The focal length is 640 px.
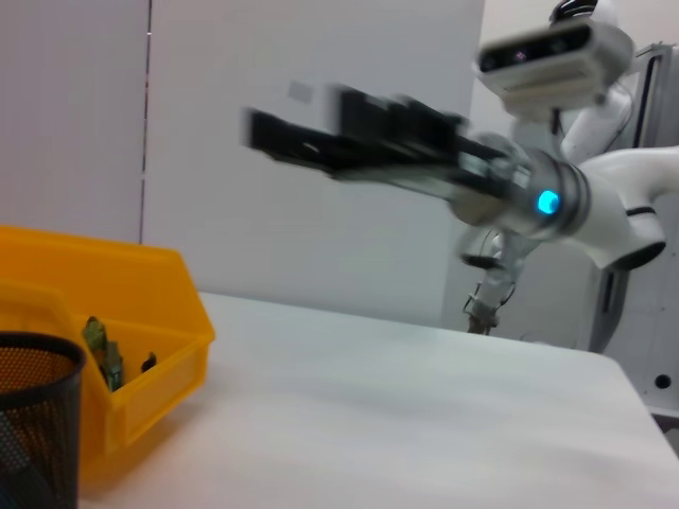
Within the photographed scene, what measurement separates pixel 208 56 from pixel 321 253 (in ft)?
0.92

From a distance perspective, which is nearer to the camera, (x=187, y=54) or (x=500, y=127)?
(x=187, y=54)

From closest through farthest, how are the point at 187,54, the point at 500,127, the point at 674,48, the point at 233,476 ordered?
the point at 233,476, the point at 187,54, the point at 674,48, the point at 500,127

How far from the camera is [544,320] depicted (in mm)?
2562

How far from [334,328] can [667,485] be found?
0.38m

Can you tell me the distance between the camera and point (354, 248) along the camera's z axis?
0.82m

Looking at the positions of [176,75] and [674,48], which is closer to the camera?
[176,75]

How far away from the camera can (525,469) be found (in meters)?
0.47

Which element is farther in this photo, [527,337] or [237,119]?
[527,337]

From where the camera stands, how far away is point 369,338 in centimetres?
72.3

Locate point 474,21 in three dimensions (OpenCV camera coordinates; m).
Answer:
(0.162, -0.268, 0.742)

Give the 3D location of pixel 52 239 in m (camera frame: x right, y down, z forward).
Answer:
(-0.218, -0.014, 0.509)

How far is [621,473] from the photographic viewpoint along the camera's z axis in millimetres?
473

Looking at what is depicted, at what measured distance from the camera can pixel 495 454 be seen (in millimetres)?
483

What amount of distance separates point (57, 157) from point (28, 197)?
7.1 cm

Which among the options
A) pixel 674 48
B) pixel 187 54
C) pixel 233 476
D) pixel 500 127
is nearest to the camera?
pixel 233 476

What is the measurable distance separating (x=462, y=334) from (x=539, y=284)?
188.9 centimetres

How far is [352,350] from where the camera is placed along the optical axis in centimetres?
68.1

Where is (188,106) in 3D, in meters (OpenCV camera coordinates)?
(-0.182, -0.190, 0.818)

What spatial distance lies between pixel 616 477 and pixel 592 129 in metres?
1.62

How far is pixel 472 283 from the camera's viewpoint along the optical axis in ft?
7.97

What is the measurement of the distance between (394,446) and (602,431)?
7.46 inches

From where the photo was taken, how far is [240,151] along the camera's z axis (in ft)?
2.69
